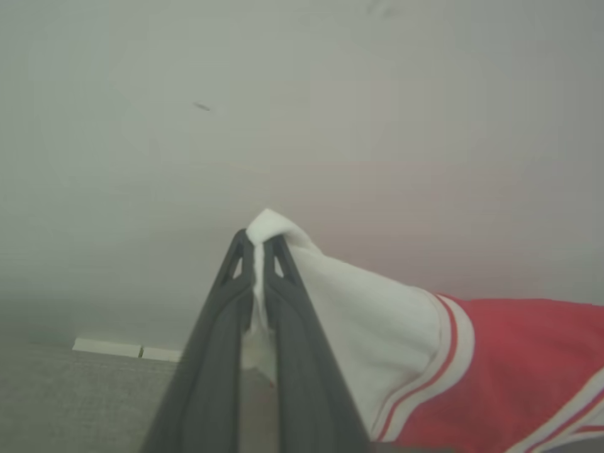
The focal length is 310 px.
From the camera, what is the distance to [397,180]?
29.3cm

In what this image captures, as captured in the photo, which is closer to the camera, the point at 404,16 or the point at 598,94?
the point at 404,16

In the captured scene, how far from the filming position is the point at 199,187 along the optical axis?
0.284 meters

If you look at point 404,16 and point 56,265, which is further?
point 56,265

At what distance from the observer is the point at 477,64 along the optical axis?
243 mm

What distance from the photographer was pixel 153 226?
0.301 m

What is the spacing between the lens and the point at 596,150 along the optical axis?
292mm

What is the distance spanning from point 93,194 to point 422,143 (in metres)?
0.311

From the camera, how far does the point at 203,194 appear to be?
0.288 metres

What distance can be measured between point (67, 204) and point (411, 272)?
14.47 inches

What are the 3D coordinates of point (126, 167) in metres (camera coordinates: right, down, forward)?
(-0.163, -0.055, 0.267)

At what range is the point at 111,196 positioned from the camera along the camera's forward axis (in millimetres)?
283

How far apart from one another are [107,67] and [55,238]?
0.181 m

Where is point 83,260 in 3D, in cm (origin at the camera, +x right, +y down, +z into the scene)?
(-23.1, 3.6, 30.2)

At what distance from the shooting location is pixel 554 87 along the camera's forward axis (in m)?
0.257

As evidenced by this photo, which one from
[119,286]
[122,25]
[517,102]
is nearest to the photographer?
[122,25]

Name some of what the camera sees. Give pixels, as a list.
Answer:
- red shirt [534, 358]

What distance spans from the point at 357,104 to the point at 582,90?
187 mm
